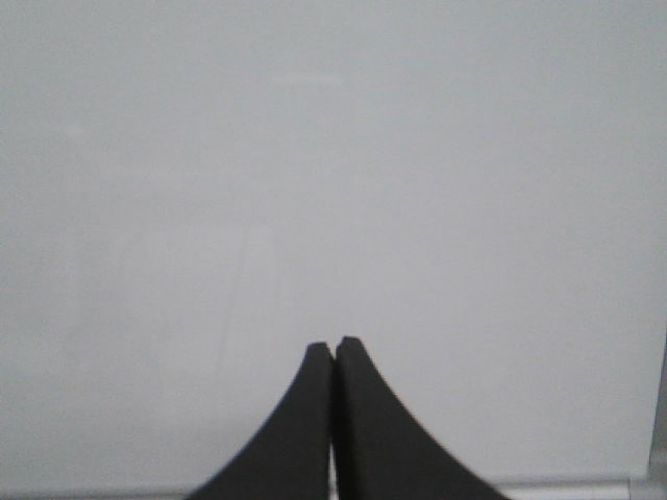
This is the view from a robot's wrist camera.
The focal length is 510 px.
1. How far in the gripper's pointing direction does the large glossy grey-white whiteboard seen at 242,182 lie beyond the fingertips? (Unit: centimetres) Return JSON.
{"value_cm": 17.3}
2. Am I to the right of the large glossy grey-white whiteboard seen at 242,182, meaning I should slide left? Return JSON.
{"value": true}
